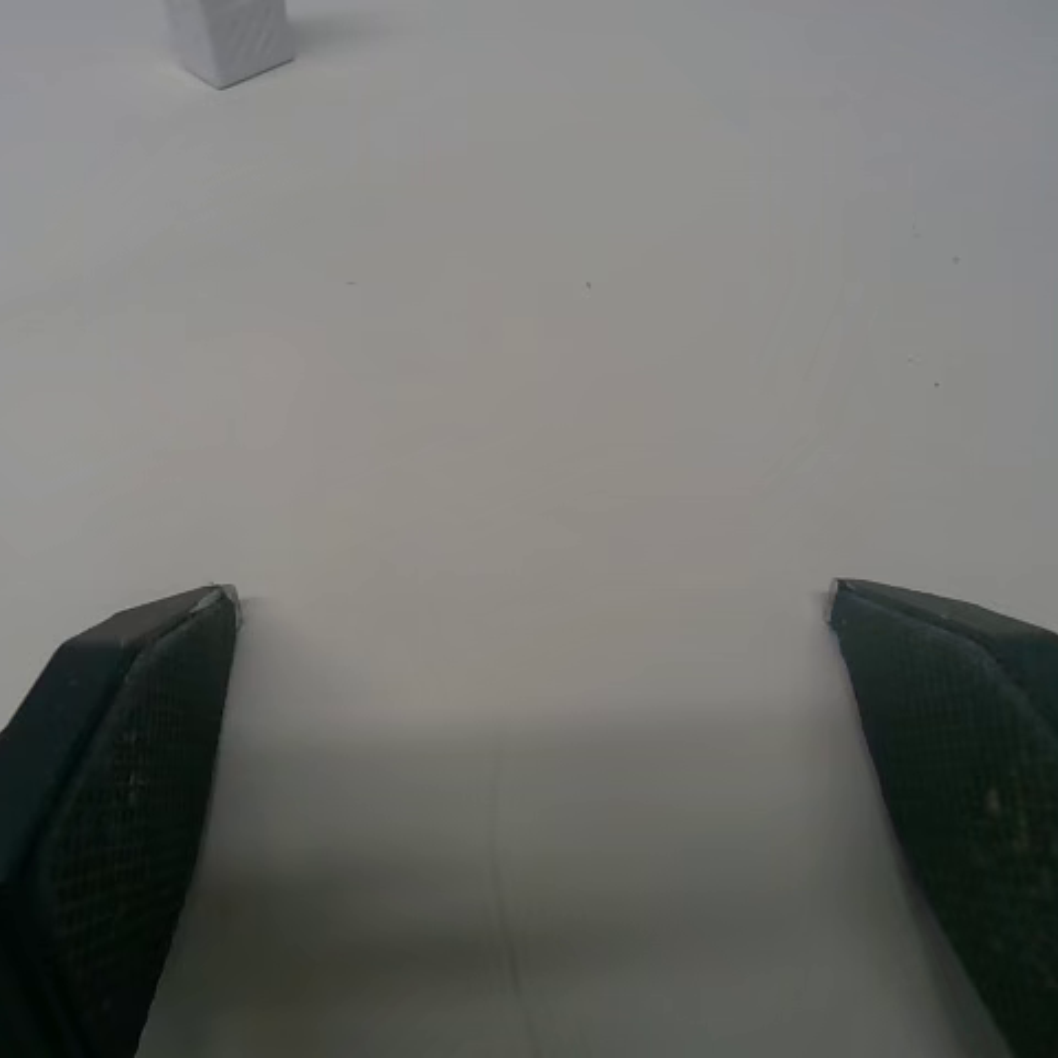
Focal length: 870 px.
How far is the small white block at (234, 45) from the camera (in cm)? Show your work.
Actual size ≈ 2.6 cm
Opposite edges: (170, 45), (294, 45)
Size in the image = 294 - 170 = 124 px
Depth = focal length · actual size / size in the image = 870 · 2.6 / 124 = 18.2 cm
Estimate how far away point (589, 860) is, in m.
0.087
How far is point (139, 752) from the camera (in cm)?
7.2
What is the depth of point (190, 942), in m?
0.084
